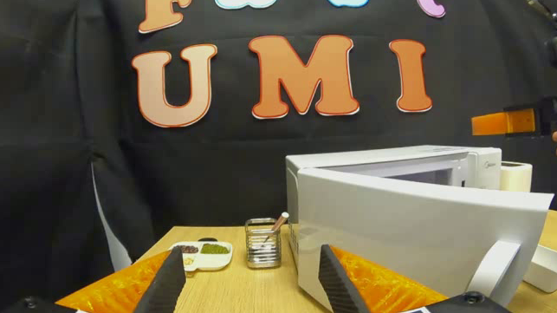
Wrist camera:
the divided dish seen at <203, 255> z-depth = 24.3 inches
nearest to cam (the cutlery holder seen at <263, 242>|pixel <99, 107>) = The cutlery holder seen at <263, 242>
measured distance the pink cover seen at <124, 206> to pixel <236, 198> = Can't see any pink cover
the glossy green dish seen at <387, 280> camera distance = Glossy green dish not visible
depth to pixel <186, 215> = 38.4 inches
